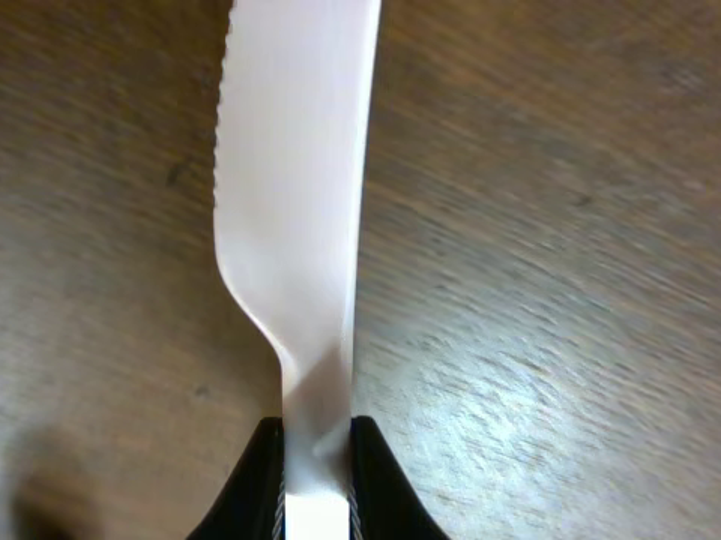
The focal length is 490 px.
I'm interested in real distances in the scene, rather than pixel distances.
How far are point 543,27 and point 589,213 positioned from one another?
0.108ft

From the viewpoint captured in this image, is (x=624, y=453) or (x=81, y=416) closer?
(x=81, y=416)

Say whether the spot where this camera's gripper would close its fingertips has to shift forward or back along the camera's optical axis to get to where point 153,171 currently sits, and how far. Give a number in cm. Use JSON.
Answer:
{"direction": "back", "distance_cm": 1.9}

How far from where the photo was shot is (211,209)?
0.080m

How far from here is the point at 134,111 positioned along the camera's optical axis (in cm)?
7.2

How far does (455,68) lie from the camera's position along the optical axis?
7.4cm

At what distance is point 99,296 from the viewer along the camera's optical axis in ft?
0.282

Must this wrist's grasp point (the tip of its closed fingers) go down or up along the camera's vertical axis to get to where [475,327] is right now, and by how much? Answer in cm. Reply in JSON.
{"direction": "up", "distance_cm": 2.3}

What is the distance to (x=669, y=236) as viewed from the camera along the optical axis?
93mm

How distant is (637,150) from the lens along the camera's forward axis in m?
0.084

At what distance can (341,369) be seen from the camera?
3.57 inches

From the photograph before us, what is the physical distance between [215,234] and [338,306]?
2.4 centimetres

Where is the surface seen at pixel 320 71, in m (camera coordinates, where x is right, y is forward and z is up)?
(-0.006, 0.068, 0.028)

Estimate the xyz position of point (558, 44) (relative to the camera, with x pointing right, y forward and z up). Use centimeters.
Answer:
(2.9, 7.4, 3.4)

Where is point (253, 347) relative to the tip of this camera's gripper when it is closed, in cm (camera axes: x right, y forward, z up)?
(-1.3, 0.0, 1.9)

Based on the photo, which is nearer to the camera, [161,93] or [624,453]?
[161,93]

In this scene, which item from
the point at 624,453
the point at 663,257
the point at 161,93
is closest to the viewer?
the point at 161,93

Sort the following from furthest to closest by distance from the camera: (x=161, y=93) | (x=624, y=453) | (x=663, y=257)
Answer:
(x=624, y=453)
(x=663, y=257)
(x=161, y=93)

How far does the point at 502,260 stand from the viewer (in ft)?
0.300

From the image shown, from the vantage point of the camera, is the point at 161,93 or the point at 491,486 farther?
the point at 491,486

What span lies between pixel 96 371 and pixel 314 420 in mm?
45

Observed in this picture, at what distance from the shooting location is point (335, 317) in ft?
0.283

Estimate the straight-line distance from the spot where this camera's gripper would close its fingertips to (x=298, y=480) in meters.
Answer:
0.009

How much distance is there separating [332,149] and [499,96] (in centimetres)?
2.7

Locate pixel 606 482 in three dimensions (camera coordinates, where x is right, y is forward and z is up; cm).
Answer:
(6.1, 12.7, -5.4)

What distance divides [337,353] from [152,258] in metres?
0.037

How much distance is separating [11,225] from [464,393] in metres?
0.093
